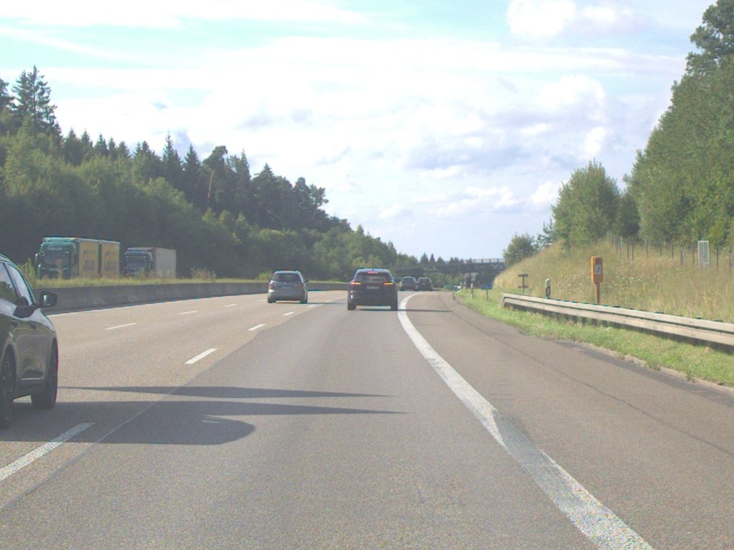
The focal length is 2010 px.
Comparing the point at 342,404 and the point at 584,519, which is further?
the point at 342,404

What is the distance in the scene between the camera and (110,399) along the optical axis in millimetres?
23253

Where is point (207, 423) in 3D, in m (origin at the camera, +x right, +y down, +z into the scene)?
(-1.55, 1.44, 19.49)

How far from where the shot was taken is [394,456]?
16382mm

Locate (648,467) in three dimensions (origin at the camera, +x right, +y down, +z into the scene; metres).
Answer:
(2.19, 1.49, 15.71)

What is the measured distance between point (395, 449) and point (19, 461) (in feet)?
10.8

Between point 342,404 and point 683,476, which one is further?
point 342,404

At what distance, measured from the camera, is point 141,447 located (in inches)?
666

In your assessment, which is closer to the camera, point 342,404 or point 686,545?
point 686,545

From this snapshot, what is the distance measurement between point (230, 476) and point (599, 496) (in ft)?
9.17

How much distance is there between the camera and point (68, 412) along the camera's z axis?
68.7 ft

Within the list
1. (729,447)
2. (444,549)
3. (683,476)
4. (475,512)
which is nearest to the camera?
(444,549)

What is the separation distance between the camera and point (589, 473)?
602 inches

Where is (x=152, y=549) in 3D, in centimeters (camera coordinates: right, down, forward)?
(-117, 149, 1097)

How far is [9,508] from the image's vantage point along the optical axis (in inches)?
495

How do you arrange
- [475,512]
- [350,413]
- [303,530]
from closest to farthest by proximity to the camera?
[303,530]
[475,512]
[350,413]

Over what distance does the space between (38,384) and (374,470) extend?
4.93 m

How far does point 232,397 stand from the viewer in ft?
77.5

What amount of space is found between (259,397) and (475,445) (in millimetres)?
6616

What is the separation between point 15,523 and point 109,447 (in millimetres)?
5096

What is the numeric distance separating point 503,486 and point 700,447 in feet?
12.7

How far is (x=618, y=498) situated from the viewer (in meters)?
13.6

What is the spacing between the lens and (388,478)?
14600 millimetres
